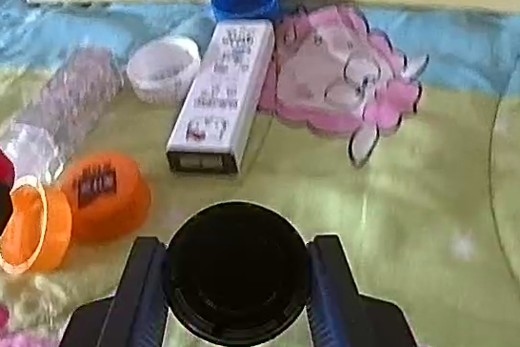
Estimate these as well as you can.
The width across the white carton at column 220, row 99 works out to 2.7 cm.
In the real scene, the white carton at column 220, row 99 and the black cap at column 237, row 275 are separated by 10.5 cm, point to point.
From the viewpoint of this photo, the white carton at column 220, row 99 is 21.4 cm away.
